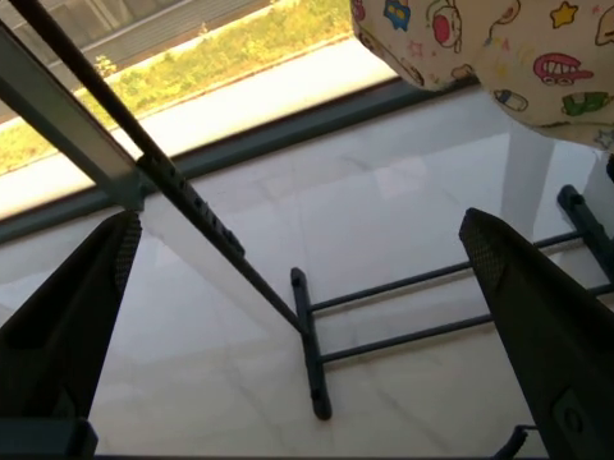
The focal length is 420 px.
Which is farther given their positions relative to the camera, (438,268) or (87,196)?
(87,196)

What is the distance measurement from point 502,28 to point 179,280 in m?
1.121

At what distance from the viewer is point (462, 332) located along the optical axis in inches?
41.47

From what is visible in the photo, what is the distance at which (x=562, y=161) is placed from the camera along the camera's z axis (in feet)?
3.921

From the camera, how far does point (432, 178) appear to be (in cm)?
127.5

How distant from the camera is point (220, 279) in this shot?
1285mm

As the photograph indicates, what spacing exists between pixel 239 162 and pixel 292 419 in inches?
34.77

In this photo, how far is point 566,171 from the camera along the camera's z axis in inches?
46.41

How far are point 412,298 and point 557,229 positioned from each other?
1.293ft

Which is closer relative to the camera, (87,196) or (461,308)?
(461,308)

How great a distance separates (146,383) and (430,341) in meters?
0.801

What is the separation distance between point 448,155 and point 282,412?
87.1 centimetres

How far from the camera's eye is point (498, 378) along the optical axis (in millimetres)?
987

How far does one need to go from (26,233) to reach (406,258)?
1.519 m

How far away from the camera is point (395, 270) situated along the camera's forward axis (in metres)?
1.173

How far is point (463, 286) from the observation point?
1.107m

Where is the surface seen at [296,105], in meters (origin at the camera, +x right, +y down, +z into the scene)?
(-0.044, -0.444, 1.501)

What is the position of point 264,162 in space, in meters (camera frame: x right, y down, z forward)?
(-0.157, -0.236, 1.479)

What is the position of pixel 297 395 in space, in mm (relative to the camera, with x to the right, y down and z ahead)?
(-28, 422, 1064)

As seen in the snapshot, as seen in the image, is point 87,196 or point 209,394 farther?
point 87,196

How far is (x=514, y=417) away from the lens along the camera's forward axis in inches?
37.04
